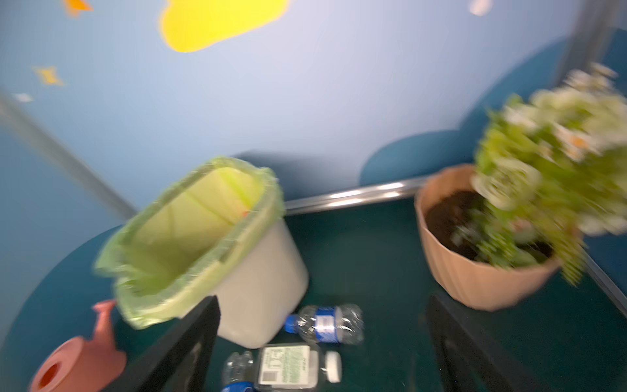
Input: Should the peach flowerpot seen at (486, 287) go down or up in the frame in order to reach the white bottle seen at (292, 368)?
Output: down
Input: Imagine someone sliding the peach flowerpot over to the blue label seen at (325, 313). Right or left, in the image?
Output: left
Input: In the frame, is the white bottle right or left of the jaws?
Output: left
